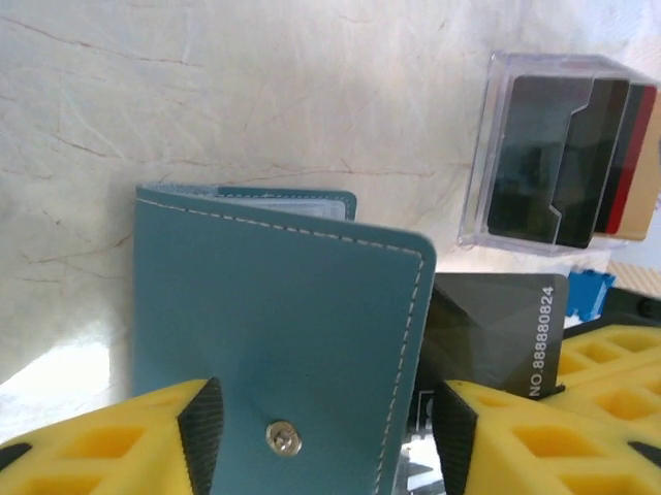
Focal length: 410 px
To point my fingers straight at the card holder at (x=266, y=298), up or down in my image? up
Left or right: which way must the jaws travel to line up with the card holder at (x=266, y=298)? left
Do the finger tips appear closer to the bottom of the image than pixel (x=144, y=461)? no
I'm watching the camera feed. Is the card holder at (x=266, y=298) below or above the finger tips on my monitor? above
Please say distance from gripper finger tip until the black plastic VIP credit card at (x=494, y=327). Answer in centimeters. 4.1
